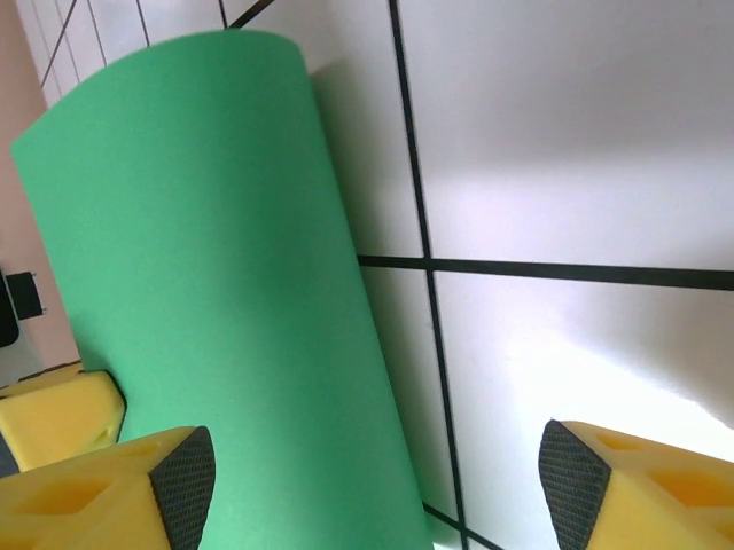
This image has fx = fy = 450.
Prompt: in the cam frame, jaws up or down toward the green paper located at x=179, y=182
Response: up

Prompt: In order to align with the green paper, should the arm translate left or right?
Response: left

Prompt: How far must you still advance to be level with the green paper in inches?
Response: ~2.3in

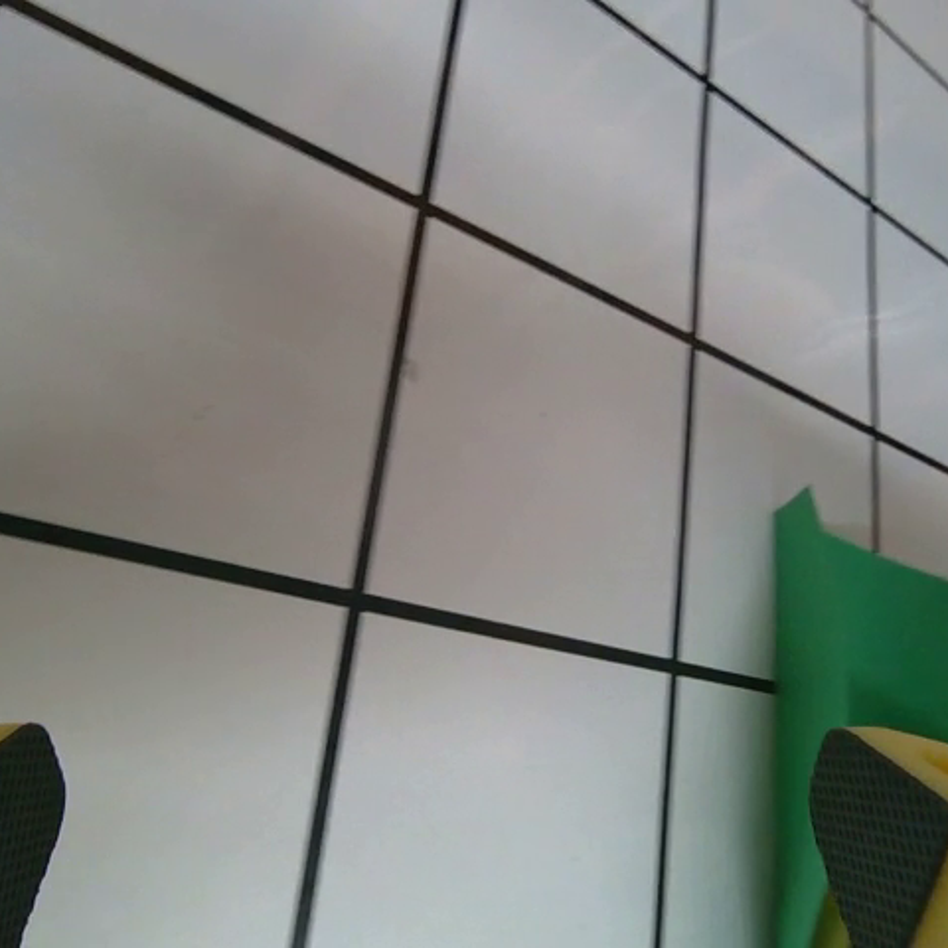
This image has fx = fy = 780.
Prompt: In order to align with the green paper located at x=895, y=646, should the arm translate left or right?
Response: right

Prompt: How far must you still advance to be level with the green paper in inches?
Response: ~5.8in

